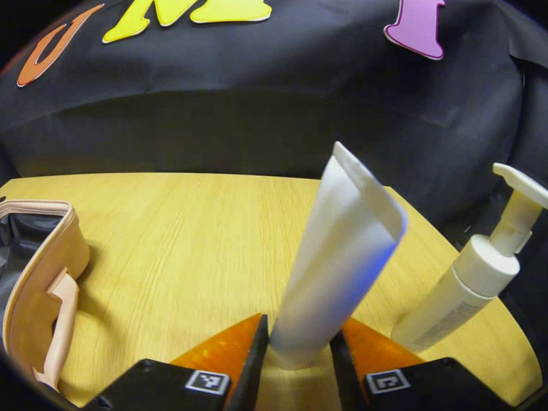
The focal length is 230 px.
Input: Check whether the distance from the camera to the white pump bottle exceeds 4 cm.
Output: Yes.
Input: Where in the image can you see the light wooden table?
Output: (190,246)
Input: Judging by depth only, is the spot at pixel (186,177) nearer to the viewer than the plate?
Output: I can't find the plate in this picture.
